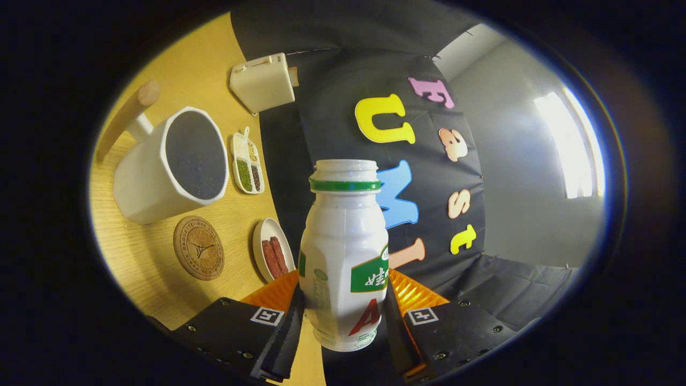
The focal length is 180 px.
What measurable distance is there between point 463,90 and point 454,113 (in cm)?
38.3

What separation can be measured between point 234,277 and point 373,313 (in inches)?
10.26

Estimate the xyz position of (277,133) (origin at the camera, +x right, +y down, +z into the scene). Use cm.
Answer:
(-31.6, -34.5, 70.3)

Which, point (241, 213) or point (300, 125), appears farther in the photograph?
point (300, 125)

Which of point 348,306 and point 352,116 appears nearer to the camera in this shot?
point 348,306

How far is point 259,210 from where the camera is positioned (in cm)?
46.7

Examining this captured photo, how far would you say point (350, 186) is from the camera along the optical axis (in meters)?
0.086

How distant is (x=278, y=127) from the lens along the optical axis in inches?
27.59

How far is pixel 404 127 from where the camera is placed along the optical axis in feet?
2.554

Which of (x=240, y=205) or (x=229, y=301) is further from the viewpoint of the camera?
(x=240, y=205)

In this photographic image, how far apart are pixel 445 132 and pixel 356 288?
1040mm

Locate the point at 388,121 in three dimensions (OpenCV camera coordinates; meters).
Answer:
(0.203, -0.442, 0.766)

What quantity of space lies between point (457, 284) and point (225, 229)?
3.786ft

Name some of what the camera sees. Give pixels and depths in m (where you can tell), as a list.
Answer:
- table (134, 257)
- bottle (343, 252): 0.084 m

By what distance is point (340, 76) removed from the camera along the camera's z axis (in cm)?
71.5

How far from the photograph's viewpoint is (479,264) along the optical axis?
2.735 ft

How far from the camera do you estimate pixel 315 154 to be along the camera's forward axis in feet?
2.395

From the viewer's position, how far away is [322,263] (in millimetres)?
86
